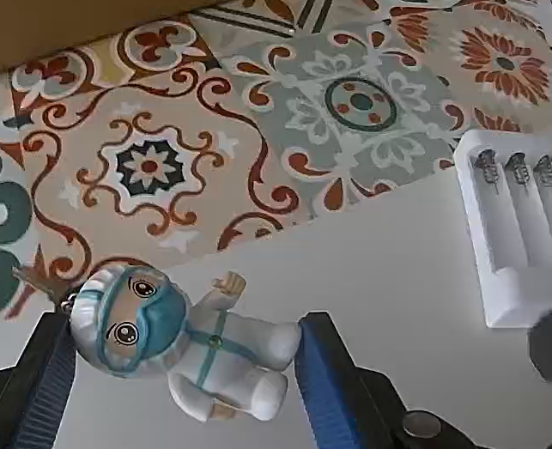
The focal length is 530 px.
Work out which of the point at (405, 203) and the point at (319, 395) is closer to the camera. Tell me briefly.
That's the point at (319, 395).

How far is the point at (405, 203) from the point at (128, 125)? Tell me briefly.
Approximately 0.110 meters.

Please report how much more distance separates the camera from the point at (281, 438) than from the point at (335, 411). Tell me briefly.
About 0.049 meters.

